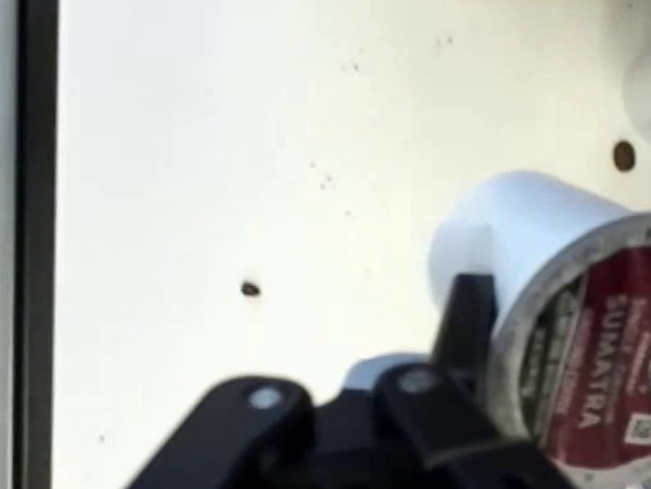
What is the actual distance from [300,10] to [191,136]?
5.4 centimetres

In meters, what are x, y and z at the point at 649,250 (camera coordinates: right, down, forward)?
(0.051, 0.001, 0.144)

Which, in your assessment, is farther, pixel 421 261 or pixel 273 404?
pixel 421 261

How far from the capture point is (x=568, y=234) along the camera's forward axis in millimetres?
144

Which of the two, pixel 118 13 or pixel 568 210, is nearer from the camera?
pixel 568 210

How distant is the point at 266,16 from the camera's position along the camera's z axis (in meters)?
0.312

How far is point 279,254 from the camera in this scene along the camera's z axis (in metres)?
0.318

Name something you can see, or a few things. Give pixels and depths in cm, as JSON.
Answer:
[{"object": "coffee pod", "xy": [625, 365], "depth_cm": 15.2}]

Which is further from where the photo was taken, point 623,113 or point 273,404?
point 623,113

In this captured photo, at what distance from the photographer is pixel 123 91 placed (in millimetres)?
311

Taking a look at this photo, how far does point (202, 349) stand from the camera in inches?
12.57

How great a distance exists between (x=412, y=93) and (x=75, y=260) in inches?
4.79

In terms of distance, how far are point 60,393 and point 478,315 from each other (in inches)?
8.14

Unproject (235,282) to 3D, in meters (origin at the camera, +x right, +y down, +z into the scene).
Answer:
(-0.029, 0.012, 0.318)

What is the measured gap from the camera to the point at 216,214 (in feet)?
1.036

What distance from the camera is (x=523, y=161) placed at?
32.0 centimetres

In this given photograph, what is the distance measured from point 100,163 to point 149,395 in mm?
77

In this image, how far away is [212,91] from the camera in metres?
0.313
